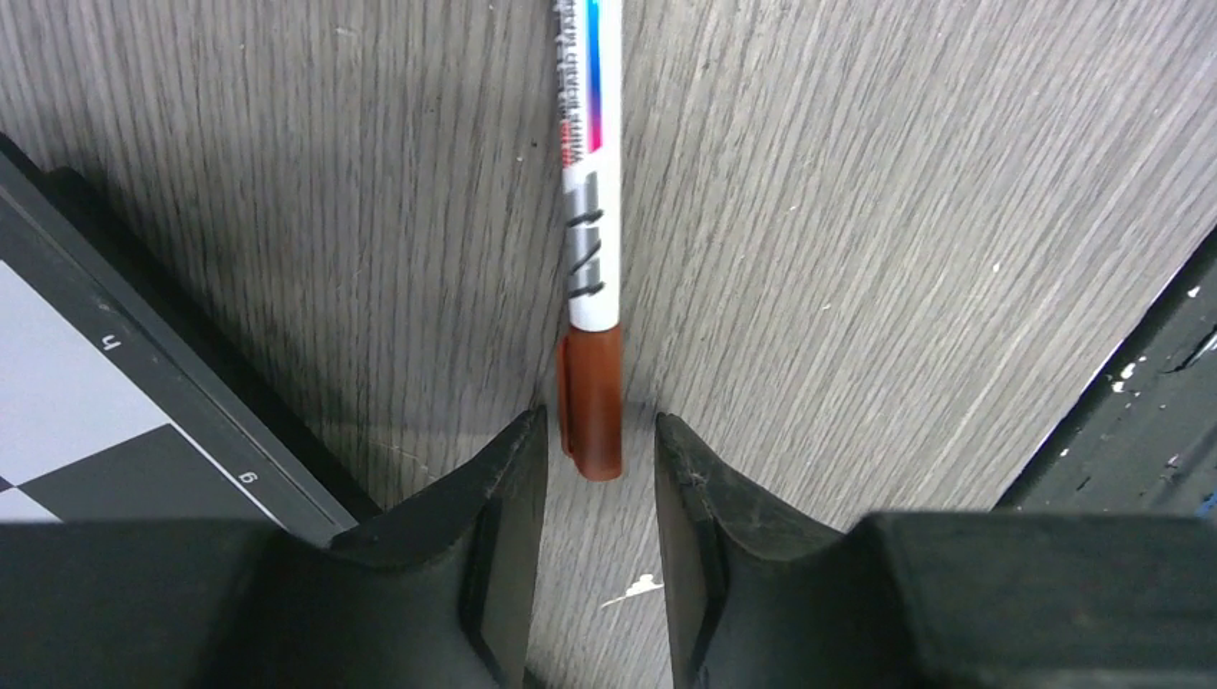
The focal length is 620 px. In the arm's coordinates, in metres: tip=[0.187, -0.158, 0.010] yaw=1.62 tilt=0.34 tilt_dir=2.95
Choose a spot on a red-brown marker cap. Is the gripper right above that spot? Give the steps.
Red-brown marker cap: at (589, 350)
Going straight down, the gripper lands at: (598, 422)
Gap right in the image ≈ -0.003 m
Gap up in the image ≈ 0.025 m
Image right, in the arm's axes = (cos(yaw), sin(yaw)) = (cos(1.62), sin(1.62)) = (-0.049, 0.999)
Image up, in the arm's axes = (-sin(yaw), cos(yaw)) = (-0.999, -0.049)
Move = gap right × image right + gap up × image up = -0.003 × (-0.049, 0.999) + 0.025 × (-0.999, -0.049) = (-0.025, -0.004) m
New position = tip + move = (0.187, -0.158) + (-0.025, -0.004) = (0.162, -0.162) m
Distance to move = √((-0.025)² + (-0.004)²) = 0.025 m
Lined up (within 0.02 m)? 0.025 ≥ 0.02, so no
